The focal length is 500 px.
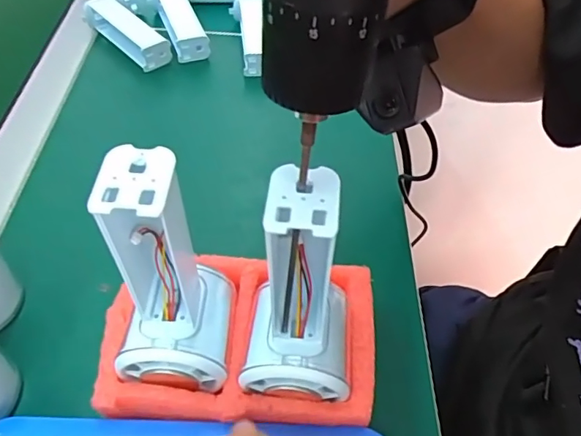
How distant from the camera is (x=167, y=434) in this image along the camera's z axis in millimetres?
257

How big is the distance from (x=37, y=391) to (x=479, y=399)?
297 millimetres

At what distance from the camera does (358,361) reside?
26.7cm

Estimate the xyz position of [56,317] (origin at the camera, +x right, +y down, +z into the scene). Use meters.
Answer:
(-0.152, 0.065, 0.326)

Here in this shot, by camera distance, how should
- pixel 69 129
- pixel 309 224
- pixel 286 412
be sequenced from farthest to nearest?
1. pixel 69 129
2. pixel 286 412
3. pixel 309 224

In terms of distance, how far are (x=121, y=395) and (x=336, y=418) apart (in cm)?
10.8

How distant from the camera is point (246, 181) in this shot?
40.9 centimetres

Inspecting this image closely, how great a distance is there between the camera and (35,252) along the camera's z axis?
1.145 ft

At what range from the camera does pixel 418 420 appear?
0.28 m

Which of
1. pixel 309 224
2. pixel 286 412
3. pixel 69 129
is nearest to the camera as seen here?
pixel 309 224

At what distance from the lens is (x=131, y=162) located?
0.601ft

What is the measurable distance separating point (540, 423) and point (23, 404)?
0.31m

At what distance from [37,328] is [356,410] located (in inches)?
8.16

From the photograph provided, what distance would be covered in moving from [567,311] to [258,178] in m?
0.24

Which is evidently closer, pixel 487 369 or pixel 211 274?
pixel 211 274

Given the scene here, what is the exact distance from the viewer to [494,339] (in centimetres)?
39.6

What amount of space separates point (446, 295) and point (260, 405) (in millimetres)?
309

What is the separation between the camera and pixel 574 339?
0.28 metres

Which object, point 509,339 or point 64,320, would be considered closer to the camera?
point 64,320

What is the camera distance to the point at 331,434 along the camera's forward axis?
26.0 cm

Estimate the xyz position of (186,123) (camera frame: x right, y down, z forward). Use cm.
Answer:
(-9.5, -8.6, 45.8)

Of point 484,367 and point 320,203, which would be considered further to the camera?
point 484,367

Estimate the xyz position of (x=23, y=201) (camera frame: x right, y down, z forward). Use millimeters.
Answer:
(-201, -12, 376)
